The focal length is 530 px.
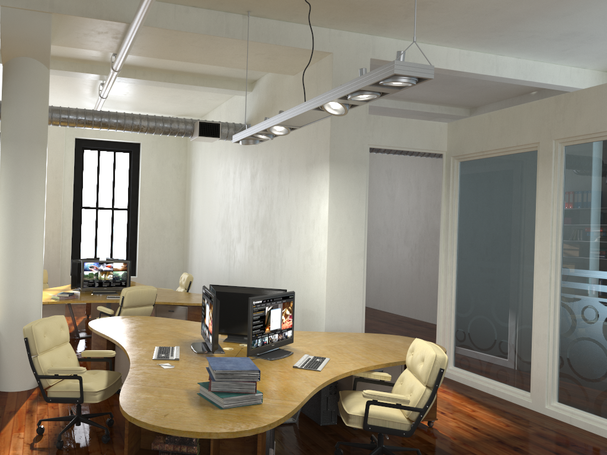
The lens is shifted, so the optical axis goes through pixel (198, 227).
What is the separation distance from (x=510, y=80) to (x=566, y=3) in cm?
193

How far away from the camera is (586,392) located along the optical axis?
528 centimetres

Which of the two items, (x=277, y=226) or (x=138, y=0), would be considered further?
(x=277, y=226)

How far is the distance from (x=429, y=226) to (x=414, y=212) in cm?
58

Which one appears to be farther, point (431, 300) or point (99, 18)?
point (431, 300)

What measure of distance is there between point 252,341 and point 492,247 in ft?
12.3

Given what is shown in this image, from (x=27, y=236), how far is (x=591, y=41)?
7.45 meters

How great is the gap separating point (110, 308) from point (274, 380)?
6.16 metres

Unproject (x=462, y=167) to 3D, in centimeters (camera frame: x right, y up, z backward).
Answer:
(349, 79, -694)

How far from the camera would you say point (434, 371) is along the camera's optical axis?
12.8 ft

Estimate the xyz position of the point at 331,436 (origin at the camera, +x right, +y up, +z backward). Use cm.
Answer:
(122, -192, -483)

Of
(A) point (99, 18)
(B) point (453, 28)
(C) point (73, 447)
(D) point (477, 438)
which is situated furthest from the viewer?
(B) point (453, 28)

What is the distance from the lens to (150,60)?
810 centimetres

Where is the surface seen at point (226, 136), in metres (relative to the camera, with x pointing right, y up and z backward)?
(0.50, 1.60, -9.22)

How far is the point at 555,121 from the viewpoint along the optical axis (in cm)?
561

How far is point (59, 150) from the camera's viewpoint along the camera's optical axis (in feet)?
39.8

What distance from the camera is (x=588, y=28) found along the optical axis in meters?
6.35

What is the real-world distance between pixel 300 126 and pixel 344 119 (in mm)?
1843

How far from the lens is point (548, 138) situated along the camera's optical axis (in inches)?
224

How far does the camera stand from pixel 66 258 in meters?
12.4

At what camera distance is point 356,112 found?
22.0 feet

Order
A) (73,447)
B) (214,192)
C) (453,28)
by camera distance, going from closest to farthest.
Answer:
(73,447), (453,28), (214,192)

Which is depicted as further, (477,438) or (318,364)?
(477,438)
